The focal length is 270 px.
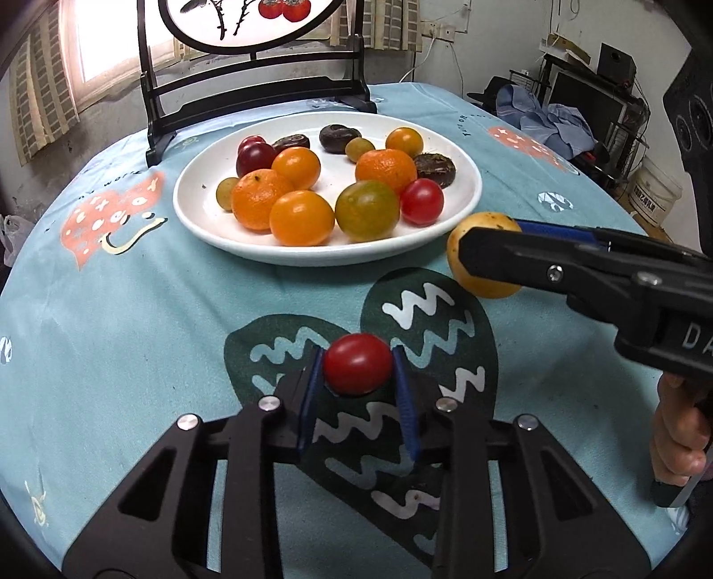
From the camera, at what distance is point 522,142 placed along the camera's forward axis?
337 mm

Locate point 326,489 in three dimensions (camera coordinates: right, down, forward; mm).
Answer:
(-13, 88, 92)

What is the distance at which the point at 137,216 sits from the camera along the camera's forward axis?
0.650 feet

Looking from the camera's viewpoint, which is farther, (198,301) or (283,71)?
(283,71)

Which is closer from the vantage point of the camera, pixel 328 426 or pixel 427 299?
pixel 328 426

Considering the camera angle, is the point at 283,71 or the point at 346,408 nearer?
the point at 346,408

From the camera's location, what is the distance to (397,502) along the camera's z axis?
0.089 metres

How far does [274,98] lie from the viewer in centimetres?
35.6

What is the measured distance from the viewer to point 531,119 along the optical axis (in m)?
0.777

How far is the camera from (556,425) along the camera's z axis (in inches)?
4.16

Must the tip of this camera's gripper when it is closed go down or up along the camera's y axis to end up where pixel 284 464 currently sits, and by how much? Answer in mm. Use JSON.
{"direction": "down", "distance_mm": 45}

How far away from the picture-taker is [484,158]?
27.6 cm

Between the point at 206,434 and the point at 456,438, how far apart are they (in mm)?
73

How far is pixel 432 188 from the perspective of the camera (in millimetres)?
169

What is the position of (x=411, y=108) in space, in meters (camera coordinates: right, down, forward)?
(0.098, -0.307, 0.406)

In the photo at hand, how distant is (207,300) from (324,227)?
0.083 m

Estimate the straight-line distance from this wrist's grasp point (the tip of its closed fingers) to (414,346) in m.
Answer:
0.033

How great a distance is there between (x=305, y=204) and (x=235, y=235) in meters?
0.061

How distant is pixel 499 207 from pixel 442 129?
188mm

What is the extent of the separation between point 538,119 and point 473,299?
1.104 m

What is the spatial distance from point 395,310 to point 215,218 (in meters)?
0.147

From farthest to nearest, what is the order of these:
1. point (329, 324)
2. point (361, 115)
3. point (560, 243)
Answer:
1. point (361, 115)
2. point (329, 324)
3. point (560, 243)

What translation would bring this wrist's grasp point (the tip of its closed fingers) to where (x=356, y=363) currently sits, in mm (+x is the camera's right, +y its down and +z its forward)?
(0, -2, -24)

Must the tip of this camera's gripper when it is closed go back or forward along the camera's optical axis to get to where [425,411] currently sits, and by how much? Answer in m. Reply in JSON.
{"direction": "back", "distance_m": 0.053}

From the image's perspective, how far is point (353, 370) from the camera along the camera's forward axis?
10.6 centimetres

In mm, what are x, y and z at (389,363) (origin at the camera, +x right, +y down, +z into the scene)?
(14, 34, 112)

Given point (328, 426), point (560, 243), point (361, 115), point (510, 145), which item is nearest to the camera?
point (560, 243)
